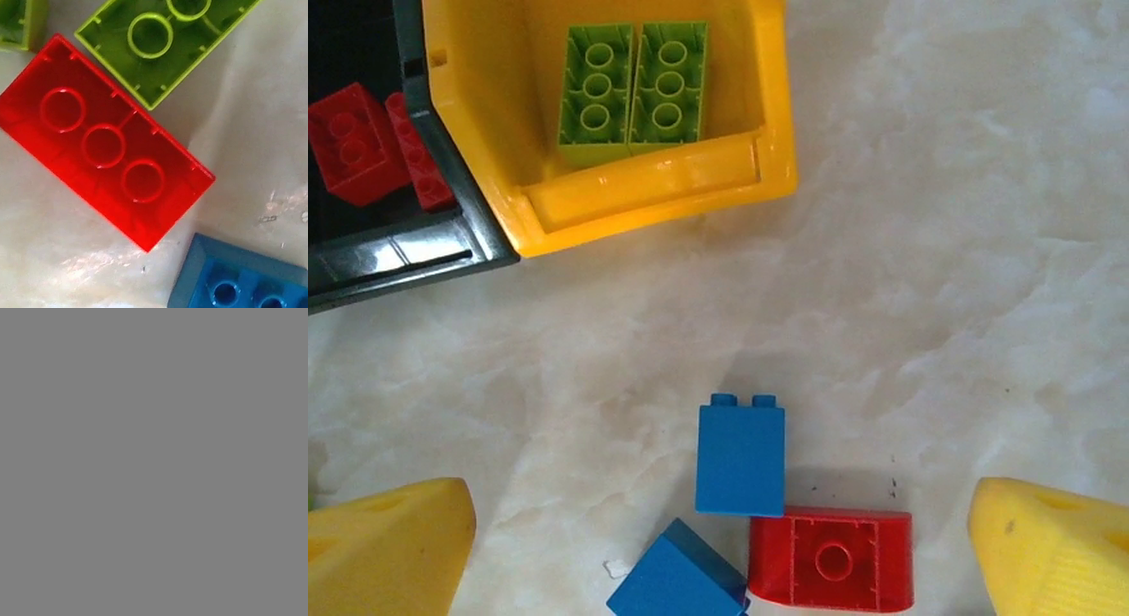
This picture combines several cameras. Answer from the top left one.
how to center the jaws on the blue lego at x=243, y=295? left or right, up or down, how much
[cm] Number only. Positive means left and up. -3.2, -2.9
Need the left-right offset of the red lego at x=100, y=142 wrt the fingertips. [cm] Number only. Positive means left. 1.4
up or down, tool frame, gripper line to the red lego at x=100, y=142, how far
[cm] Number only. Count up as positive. 2.0
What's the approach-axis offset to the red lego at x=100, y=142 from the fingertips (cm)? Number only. 1.9
